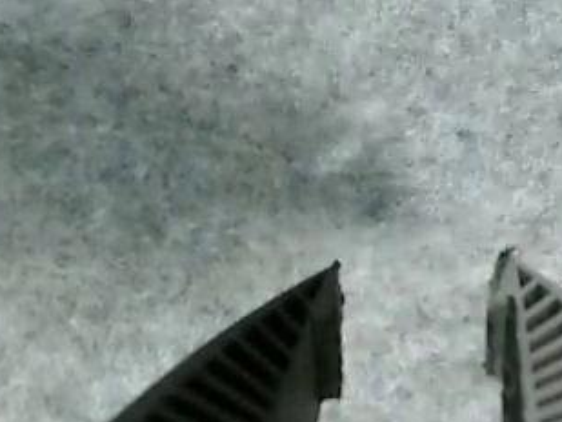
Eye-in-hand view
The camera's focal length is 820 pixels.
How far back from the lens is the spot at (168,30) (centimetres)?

15.1 centimetres.

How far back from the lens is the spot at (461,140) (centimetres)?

14.5 centimetres.

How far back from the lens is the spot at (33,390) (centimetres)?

17.1 centimetres.

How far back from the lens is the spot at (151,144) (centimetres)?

15.6 centimetres.

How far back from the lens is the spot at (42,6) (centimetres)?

15.5 centimetres.

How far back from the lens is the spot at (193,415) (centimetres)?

9.9 centimetres.

